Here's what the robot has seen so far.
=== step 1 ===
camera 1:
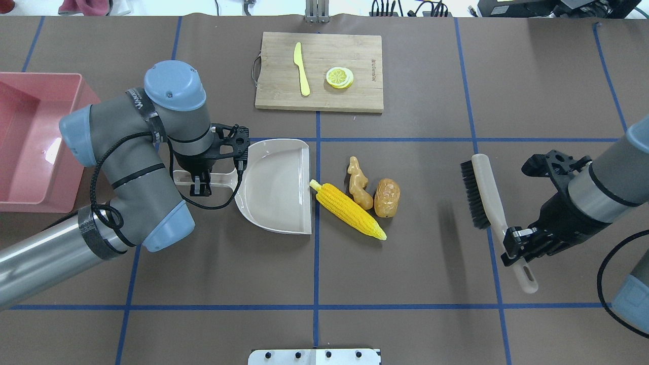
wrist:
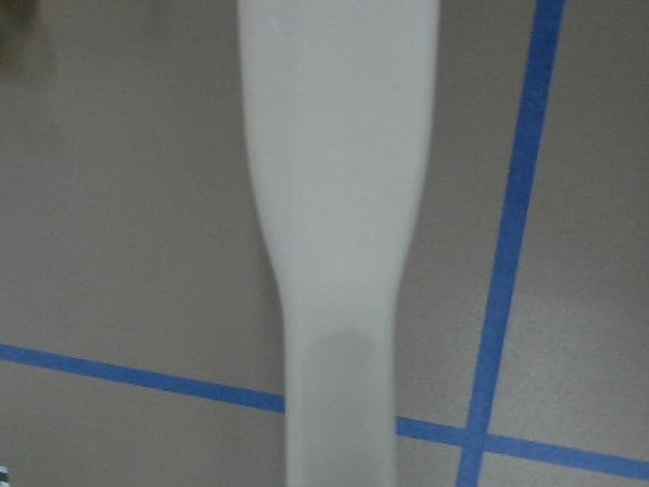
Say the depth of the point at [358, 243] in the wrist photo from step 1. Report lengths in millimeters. 133 millimetres
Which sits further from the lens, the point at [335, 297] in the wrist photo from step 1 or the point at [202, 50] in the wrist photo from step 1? the point at [202, 50] in the wrist photo from step 1
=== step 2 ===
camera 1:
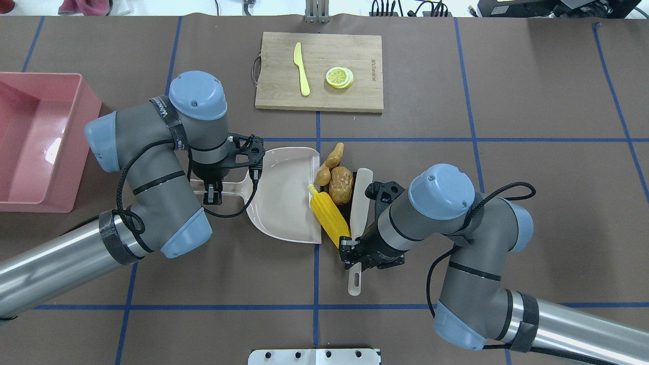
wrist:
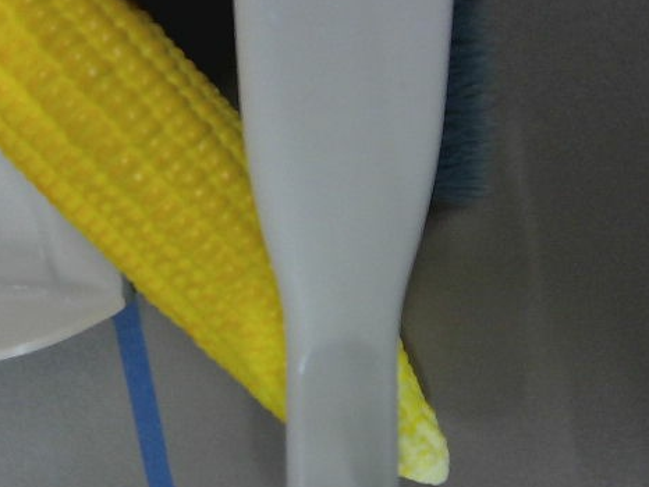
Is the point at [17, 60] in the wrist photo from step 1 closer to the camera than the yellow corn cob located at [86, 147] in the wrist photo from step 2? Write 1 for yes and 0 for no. 0
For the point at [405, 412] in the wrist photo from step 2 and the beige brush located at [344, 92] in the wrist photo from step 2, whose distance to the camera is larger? the point at [405, 412] in the wrist photo from step 2
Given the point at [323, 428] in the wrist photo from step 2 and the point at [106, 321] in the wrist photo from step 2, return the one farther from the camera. the point at [106, 321] in the wrist photo from step 2
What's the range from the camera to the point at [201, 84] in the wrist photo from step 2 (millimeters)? 147 millimetres
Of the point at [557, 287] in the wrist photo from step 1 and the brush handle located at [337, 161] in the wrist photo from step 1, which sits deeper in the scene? the point at [557, 287] in the wrist photo from step 1
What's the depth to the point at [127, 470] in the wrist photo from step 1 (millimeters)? 367 millimetres
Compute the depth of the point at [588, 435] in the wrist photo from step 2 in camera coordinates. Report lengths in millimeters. 180 millimetres
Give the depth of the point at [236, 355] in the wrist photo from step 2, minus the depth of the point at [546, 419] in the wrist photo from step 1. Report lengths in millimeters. -151 millimetres
